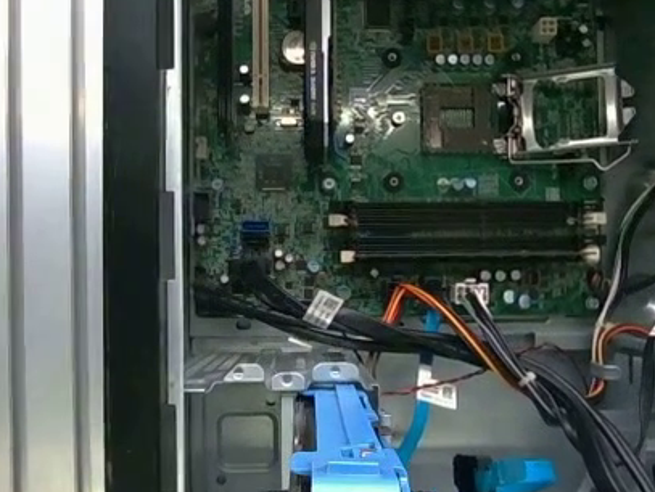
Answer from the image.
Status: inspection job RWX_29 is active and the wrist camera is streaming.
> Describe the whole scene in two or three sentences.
The photo looks into an open computer case with a green circuit board at the top. Bundles of mostly black wires run below the board, along with some orange ones and a bright blue cable. A blue plastic part sits at the bottom, and a silver and black panel fills the left side.
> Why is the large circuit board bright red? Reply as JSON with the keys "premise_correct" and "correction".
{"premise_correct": false, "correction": "The large circuit board is green, not red."}
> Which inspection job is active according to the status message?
RWX_29
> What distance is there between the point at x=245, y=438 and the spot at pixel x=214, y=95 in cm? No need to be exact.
21
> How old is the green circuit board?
Can't tell from the photo.
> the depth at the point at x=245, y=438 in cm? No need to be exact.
38
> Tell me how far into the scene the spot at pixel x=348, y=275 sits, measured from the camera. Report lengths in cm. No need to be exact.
37
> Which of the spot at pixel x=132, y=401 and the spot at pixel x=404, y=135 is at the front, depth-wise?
spot at pixel x=132, y=401
